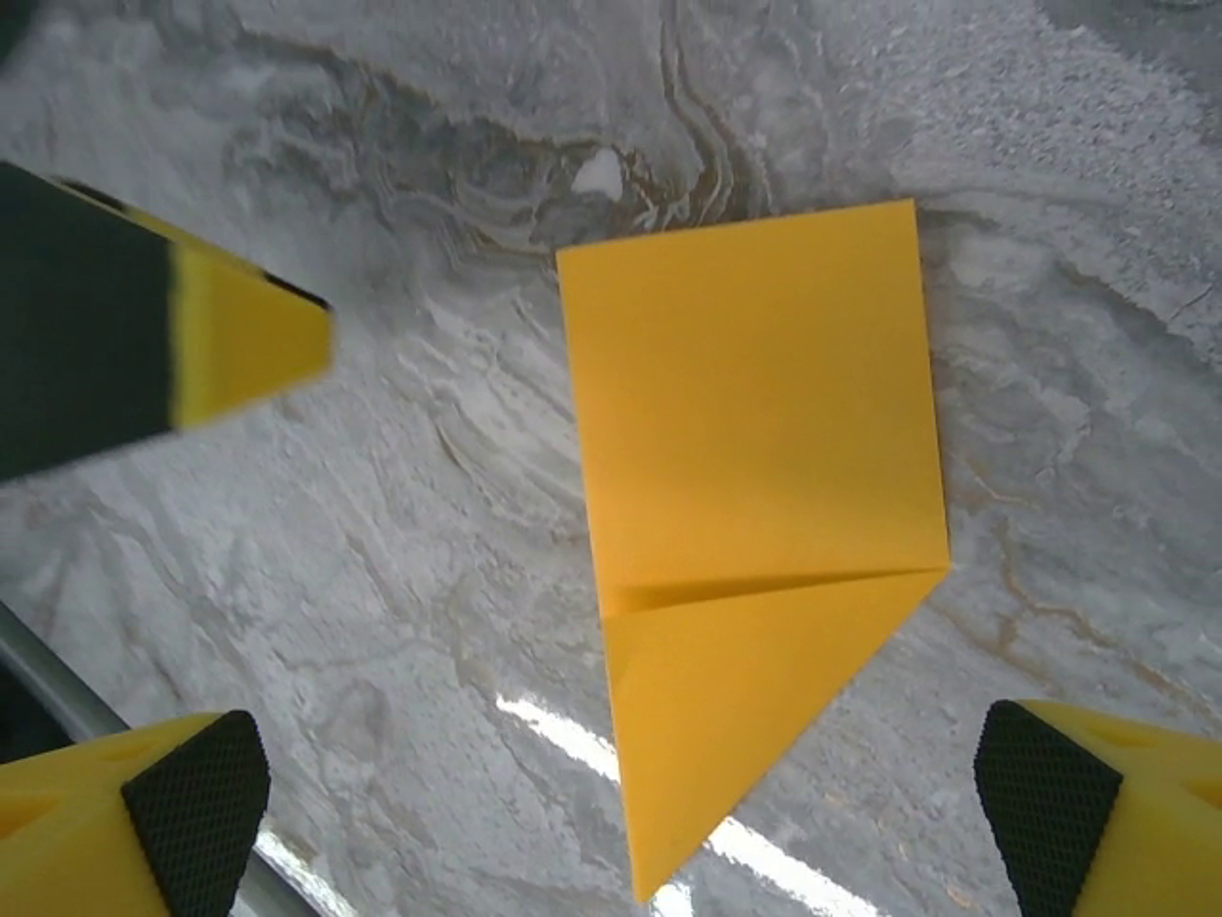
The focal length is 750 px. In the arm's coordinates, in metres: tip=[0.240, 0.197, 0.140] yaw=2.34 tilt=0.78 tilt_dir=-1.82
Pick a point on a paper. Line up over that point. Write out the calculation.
Paper: pixel (753, 392)
Where the gripper would land: (831, 667)
Gap right in the image ≈ -0.012 m
Gap up in the image ≈ 0.073 m
Image right, in the arm's axes = (cos(yaw), sin(yaw)) = (cos(2.34), sin(2.34)) = (-0.696, 0.718)
Image up, in the arm's axes = (-sin(yaw), cos(yaw)) = (-0.718, -0.696)
Move = gap right × image right + gap up × image up = -0.012 × (-0.696, 0.718) + 0.073 × (-0.718, -0.696) = (-0.044, -0.059) m
Target = tip + move = (0.240, 0.197) + (-0.044, -0.059) = (0.196, 0.138) m
Length of the move = √((-0.044)² + (-0.059)²) = 0.074 m
Lined up to begin with (within 0.02 m)? 0.074 ≥ 0.02, so no
